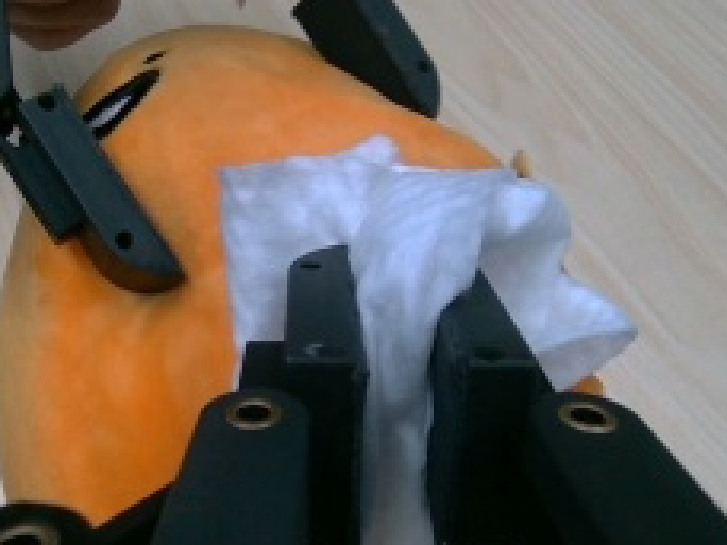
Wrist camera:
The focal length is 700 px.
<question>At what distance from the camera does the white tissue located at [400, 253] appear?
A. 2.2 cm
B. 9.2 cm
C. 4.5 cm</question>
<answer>B.</answer>
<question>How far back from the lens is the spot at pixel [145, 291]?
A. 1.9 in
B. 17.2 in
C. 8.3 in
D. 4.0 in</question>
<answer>D.</answer>
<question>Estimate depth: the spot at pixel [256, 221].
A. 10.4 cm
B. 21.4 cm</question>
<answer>A.</answer>
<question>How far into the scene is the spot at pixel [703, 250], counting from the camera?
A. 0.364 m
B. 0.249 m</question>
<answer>B.</answer>
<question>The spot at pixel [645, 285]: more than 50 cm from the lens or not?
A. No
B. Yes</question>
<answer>A.</answer>
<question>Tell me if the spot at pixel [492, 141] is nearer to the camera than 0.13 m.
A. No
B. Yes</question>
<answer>A.</answer>
